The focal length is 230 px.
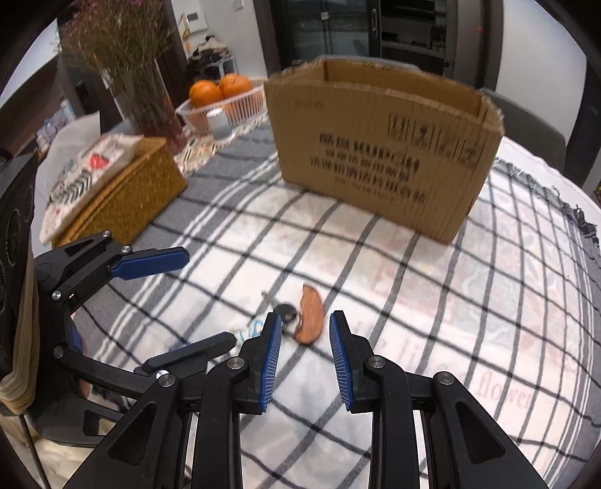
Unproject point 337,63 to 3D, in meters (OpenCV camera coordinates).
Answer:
(0.048, -0.277, 0.239)

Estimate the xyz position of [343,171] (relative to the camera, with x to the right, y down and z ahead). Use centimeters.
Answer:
(4.3, -9.4, 23.4)

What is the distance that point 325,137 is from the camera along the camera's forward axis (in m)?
0.21

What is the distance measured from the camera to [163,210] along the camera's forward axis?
0.32 m

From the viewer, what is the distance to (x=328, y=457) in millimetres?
134

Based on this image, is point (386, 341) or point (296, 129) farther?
point (296, 129)

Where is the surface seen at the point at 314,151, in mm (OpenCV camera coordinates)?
(11, -117, 232)

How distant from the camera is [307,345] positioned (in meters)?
0.19

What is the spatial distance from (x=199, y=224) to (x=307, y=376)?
0.23 meters

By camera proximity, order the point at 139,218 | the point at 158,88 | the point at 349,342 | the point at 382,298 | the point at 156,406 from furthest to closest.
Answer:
the point at 158,88, the point at 139,218, the point at 382,298, the point at 349,342, the point at 156,406

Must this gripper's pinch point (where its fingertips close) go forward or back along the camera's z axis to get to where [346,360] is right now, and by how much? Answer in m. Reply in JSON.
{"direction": "back", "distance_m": 0.048}

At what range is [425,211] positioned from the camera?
0.21 m

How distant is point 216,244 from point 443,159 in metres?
0.26

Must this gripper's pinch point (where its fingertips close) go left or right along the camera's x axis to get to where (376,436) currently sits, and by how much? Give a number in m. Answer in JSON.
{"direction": "right", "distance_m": 0.020}

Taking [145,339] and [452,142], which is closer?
[452,142]

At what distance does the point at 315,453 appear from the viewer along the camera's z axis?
0.451 ft

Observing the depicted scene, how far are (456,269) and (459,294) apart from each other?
0.096ft

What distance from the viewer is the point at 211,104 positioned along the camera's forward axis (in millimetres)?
400

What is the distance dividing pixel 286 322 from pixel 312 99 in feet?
0.68

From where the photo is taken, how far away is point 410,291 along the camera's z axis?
0.21 m

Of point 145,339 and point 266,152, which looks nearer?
point 145,339

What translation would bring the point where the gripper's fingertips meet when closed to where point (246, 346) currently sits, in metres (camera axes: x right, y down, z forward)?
(-0.026, 0.001, -0.037)

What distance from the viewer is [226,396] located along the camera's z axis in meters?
0.06

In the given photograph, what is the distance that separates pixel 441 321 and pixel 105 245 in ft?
0.94

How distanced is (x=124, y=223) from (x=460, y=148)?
0.41 meters

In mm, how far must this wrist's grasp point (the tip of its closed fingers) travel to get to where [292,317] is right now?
77

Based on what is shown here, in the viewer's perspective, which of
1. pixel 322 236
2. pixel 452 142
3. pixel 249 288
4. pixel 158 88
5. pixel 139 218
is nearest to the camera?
pixel 452 142
